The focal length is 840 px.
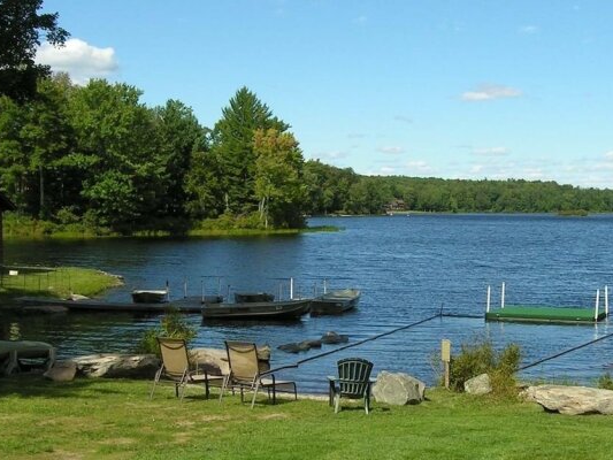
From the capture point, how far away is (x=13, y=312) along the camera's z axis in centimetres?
3358

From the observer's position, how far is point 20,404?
12.7 metres

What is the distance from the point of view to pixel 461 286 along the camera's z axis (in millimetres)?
56079

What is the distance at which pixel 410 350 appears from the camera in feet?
96.8

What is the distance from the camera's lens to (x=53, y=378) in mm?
15520

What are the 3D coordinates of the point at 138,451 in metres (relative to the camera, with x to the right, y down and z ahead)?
(-1.96, 2.59, 9.82)

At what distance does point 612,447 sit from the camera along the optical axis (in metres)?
9.65

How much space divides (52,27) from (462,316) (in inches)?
920

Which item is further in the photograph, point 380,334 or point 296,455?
point 380,334

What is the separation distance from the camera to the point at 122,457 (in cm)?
953

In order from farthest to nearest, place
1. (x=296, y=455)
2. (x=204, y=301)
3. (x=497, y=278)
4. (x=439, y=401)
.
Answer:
(x=497, y=278)
(x=204, y=301)
(x=439, y=401)
(x=296, y=455)

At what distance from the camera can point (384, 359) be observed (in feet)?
88.8

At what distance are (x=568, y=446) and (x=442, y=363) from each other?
8.90 metres

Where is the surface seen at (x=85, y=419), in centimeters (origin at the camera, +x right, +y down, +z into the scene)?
(-307, 263, 1170)

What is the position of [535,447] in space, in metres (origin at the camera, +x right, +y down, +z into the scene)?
(2.64, 2.51, 9.60)

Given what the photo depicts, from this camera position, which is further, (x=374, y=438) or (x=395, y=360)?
(x=395, y=360)

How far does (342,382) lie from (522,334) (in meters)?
23.9

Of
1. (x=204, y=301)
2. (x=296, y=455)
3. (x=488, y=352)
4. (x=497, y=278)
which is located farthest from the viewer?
(x=497, y=278)

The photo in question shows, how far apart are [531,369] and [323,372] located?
22.7ft

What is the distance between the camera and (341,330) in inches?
1405

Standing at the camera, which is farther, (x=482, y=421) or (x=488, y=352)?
(x=488, y=352)

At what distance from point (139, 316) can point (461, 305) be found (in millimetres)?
18357

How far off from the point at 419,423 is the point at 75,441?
4567mm
